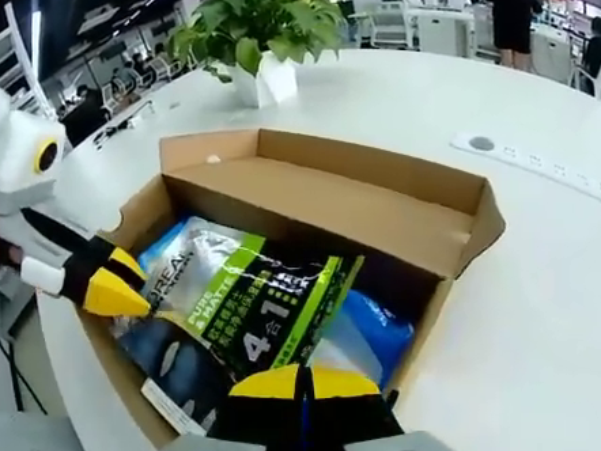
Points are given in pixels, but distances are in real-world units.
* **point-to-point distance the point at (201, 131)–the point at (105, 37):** 644.6 centimetres.
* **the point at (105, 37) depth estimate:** 401.0 centimetres.
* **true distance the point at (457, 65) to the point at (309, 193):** 72.6 centimetres.
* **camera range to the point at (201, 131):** 60.2 centimetres.
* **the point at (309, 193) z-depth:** 25.2 centimetres.
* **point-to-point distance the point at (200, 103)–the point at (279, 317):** 83.2 centimetres.
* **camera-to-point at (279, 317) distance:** 14.7 centimetres.
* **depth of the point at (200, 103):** 79.5 centimetres.
